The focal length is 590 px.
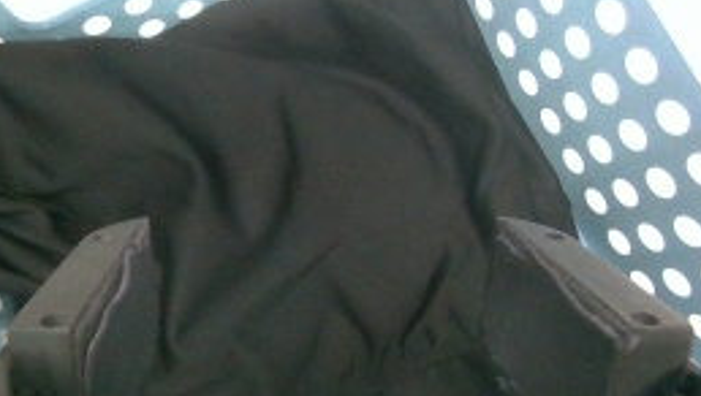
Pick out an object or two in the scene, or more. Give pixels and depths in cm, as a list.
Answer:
- basket wall (639, 104): 17.0 cm
- garment (300, 155): 21.5 cm

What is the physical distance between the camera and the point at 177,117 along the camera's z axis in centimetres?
20.3

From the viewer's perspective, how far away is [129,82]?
19.4 centimetres

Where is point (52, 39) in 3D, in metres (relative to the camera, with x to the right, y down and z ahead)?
(-0.093, -0.050, 0.175)

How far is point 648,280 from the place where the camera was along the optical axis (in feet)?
0.66

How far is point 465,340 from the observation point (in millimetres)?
215

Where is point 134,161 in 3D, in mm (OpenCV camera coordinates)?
(-75, -13, 198)

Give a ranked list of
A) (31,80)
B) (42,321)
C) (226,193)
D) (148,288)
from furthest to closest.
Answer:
(226,193), (31,80), (148,288), (42,321)

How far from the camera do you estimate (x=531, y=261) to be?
0.09 metres

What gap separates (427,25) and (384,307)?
0.342ft

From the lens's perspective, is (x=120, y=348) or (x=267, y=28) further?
(x=267, y=28)

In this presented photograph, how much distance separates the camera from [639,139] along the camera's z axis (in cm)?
17.6

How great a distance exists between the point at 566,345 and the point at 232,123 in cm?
15.2

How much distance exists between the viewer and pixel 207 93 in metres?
0.21

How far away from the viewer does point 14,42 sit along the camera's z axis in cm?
16.7

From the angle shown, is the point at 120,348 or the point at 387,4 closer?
the point at 120,348

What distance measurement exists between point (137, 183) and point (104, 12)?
0.188 ft

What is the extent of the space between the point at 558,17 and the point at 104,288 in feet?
0.51
